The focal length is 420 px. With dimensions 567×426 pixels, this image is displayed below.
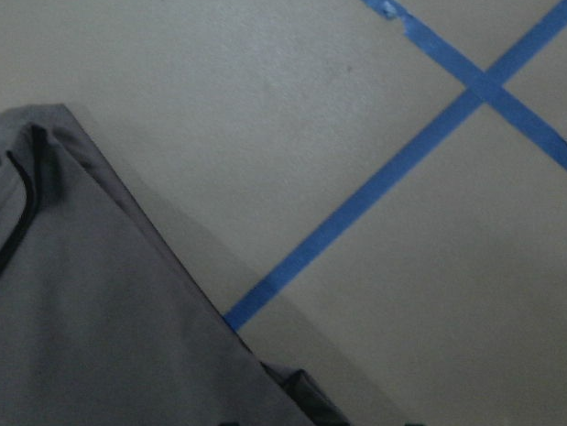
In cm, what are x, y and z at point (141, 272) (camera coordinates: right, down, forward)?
(-7.0, 2.9, 21.0)

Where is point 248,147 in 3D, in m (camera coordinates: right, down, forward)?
(-0.017, -0.033, 0.213)

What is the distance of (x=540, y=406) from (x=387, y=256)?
0.083m

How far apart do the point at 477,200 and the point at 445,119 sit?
1.55 inches

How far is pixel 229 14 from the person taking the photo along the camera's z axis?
22.8 cm

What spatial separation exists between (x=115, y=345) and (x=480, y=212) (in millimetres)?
181

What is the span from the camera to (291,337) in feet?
0.631

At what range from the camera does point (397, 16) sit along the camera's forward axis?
0.205 meters

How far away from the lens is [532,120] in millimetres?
183

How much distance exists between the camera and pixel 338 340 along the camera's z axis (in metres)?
0.187

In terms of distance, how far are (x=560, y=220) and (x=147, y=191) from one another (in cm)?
19.3

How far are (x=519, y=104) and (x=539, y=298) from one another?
3.28 inches

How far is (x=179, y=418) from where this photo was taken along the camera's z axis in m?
0.194

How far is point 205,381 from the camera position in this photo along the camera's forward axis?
194 millimetres

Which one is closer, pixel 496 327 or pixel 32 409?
pixel 496 327

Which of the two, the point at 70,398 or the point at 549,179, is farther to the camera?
the point at 70,398

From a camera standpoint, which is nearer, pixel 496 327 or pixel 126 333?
pixel 496 327

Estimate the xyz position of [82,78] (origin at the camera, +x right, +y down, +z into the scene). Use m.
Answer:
(-0.115, -0.078, 0.244)

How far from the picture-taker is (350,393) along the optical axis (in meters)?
0.183

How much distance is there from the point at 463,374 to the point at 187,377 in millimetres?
121

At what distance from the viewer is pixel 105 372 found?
0.207 m
